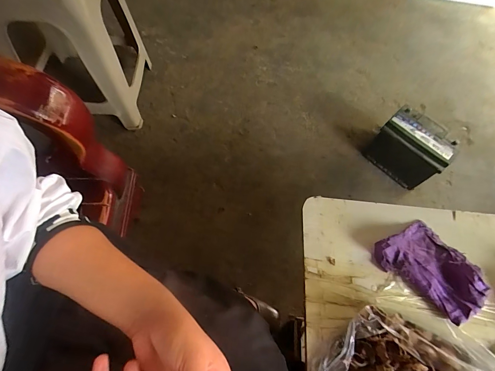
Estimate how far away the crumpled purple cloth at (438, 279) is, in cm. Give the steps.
Edge pixels: (387, 236), (480, 310)
Real span ≈ 18.9 cm
Span in the image = √((480 - 387)² + (310 - 236)²) = 119 px
Focal length ≈ 280 px
Depth = focal length × real span / span in the image = 280 × 18.9 / 119 = 44.5 cm
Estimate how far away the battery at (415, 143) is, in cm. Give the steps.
Edge pixels: (384, 123), (440, 172)
Real span ≈ 26.3 cm
Span in the image = √((440 - 384)² + (172 - 123)²) = 74 px
Depth = focal length × real span / span in the image = 280 × 26.3 / 74 = 99.5 cm
